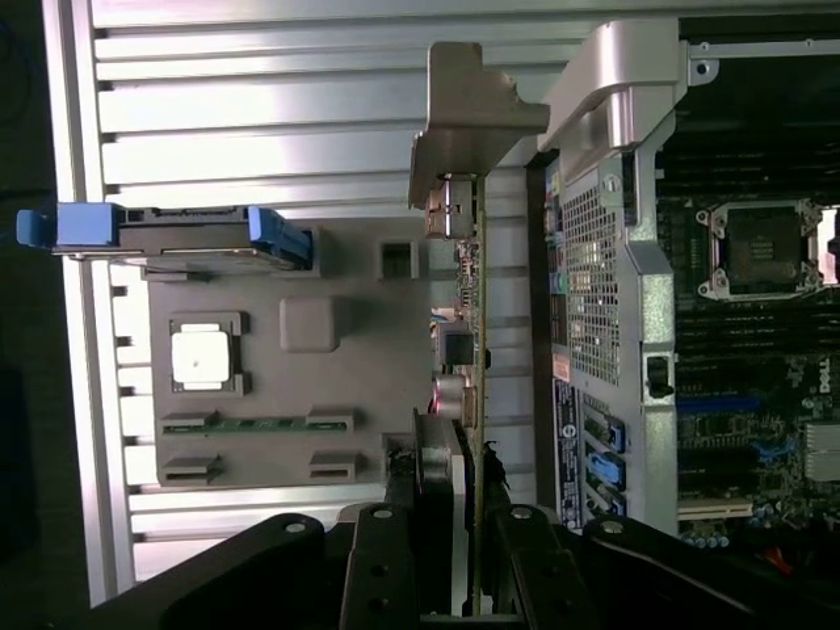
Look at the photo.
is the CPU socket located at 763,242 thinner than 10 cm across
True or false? True.
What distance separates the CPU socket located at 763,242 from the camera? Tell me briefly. Maybe 39.1 cm.
